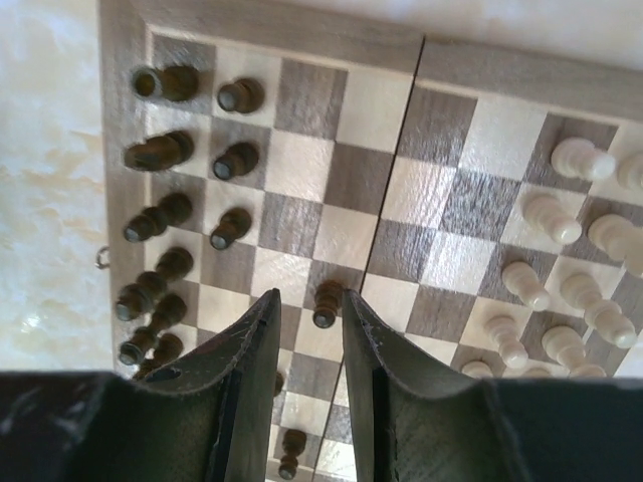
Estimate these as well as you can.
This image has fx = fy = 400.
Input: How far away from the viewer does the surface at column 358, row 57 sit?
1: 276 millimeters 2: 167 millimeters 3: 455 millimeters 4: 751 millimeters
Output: 2: 167 millimeters
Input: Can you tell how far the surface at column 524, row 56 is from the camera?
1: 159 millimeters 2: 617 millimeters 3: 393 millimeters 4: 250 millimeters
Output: 1: 159 millimeters
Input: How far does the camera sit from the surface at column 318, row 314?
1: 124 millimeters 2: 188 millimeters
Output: 2: 188 millimeters
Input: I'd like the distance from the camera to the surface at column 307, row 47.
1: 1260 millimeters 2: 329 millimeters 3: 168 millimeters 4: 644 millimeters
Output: 3: 168 millimeters
